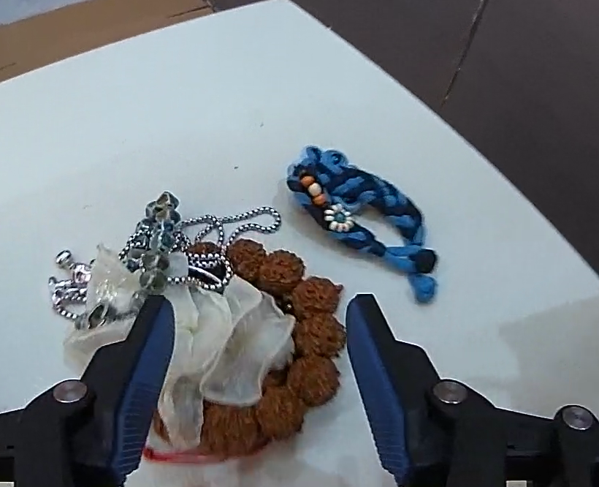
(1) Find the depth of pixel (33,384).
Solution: 15.1cm
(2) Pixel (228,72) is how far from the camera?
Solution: 26.9cm
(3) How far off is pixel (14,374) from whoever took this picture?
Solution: 15.0cm
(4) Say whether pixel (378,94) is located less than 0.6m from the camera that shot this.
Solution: yes
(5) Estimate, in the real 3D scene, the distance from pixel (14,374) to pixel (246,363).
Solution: 9.6cm
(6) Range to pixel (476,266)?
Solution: 21.4cm
